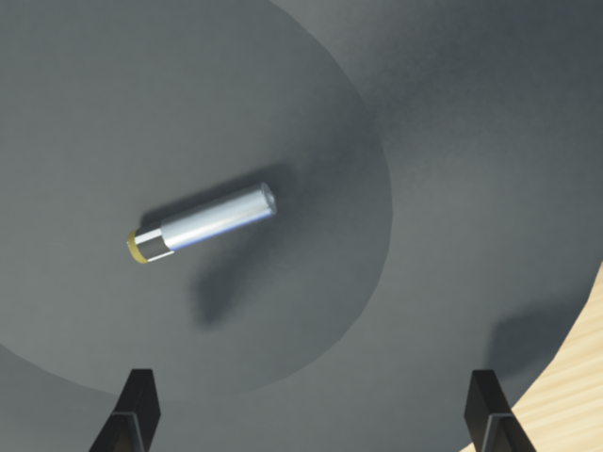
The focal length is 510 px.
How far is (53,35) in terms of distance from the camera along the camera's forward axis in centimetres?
12.9

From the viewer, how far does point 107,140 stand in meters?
0.143

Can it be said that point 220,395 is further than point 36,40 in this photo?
Yes

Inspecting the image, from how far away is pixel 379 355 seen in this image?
17.5 centimetres

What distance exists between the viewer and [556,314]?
15.0cm

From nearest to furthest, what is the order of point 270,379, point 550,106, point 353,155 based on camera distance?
1. point 550,106
2. point 353,155
3. point 270,379

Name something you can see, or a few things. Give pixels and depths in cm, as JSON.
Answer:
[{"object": "plate", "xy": [366, 243], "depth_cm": 15.8}, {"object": "battery", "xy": [203, 222], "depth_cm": 14.4}]

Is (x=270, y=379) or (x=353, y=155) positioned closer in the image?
(x=353, y=155)

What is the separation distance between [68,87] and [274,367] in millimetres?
114

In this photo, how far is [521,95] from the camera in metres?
0.124

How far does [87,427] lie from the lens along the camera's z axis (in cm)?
19.4

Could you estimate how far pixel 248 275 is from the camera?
164 millimetres

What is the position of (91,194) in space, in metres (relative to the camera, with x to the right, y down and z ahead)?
(-0.062, -0.009, 0.151)

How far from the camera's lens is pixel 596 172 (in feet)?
0.420

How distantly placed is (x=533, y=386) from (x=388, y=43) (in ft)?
0.465

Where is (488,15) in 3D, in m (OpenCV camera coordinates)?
(0.043, -0.048, 0.115)

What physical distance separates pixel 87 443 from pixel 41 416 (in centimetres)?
2.0

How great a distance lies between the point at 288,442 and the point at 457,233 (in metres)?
0.104
